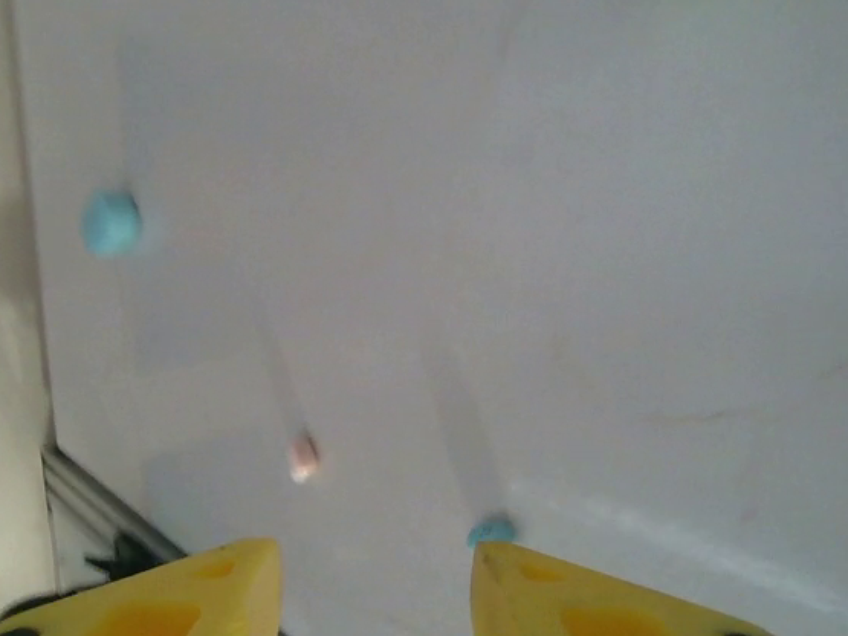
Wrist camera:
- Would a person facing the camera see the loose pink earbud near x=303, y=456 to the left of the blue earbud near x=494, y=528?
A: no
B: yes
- A
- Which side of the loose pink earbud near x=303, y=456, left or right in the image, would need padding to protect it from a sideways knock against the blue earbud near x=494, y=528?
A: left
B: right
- B
